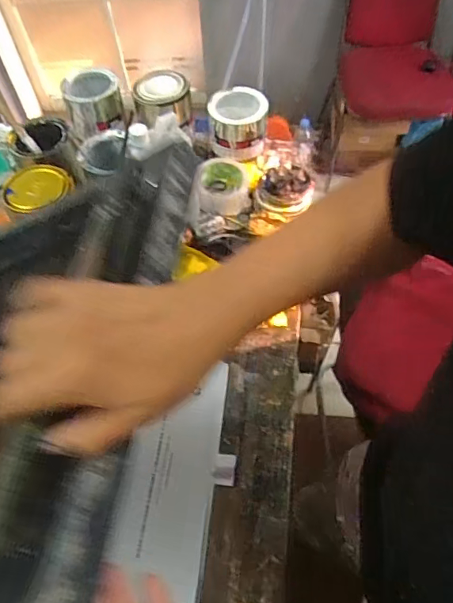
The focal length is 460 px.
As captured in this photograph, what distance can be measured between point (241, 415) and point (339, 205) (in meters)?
0.407

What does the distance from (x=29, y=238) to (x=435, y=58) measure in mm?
1292

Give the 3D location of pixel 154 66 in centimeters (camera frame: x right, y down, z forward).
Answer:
(-37.1, -120.6, 237.5)

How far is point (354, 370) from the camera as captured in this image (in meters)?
0.975

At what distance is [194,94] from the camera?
7.678 feet

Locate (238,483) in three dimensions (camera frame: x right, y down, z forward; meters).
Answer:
(0.017, 0.248, 0.630)

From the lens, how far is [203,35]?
7.373 feet

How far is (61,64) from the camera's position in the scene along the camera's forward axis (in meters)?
2.249

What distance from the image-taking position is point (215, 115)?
2.693 ft

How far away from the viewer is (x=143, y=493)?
621 mm

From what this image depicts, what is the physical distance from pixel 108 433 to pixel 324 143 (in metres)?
2.031

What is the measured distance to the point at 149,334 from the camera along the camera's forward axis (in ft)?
0.878

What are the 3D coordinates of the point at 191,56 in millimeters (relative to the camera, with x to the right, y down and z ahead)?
(-182, -1269, 2402)

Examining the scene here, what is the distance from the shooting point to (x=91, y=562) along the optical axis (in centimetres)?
26.7

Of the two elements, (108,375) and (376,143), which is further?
(376,143)

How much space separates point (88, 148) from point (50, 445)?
2.088 feet

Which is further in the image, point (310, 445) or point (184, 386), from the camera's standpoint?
point (310, 445)

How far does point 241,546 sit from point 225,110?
2.471ft

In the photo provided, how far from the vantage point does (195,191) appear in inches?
32.74

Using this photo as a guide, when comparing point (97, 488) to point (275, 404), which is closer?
point (97, 488)

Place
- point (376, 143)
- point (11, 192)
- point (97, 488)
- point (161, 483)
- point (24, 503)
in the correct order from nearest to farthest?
point (24, 503)
point (97, 488)
point (161, 483)
point (11, 192)
point (376, 143)

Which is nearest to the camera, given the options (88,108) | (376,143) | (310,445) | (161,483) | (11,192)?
(161,483)
